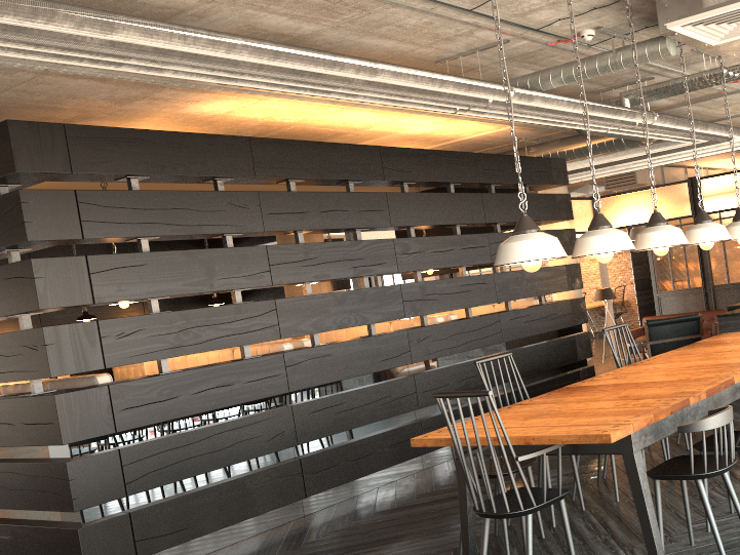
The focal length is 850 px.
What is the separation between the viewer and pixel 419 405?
7394mm

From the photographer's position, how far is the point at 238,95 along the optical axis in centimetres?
692

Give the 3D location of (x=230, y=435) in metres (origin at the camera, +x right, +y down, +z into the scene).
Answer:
(-0.87, 1.06, 6.23)

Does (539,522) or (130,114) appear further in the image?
(130,114)

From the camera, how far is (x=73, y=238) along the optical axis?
5.75 meters

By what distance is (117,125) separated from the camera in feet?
25.0

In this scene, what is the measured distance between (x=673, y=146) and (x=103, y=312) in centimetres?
737

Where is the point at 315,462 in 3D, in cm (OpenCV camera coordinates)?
(-37, 135, 664)

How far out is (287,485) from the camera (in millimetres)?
6464

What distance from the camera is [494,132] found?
934 cm

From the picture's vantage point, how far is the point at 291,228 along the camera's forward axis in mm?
6767

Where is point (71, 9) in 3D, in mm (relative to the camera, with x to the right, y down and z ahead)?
(-1110, -1049, 3945)

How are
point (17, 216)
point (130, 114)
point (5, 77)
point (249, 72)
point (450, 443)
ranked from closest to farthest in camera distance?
point (450, 443) → point (249, 72) → point (17, 216) → point (5, 77) → point (130, 114)

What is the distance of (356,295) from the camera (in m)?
7.09

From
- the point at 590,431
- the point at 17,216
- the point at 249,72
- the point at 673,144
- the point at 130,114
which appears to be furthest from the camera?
the point at 673,144

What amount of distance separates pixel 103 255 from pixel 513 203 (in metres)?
4.03

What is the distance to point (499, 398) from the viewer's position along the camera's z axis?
17.4ft

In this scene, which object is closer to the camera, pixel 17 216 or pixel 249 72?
pixel 249 72

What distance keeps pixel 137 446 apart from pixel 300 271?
5.47 feet

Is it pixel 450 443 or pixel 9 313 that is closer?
pixel 450 443

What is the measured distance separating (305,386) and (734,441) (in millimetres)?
3576

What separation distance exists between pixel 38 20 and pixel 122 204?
2.17 metres

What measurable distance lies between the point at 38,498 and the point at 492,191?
462 cm
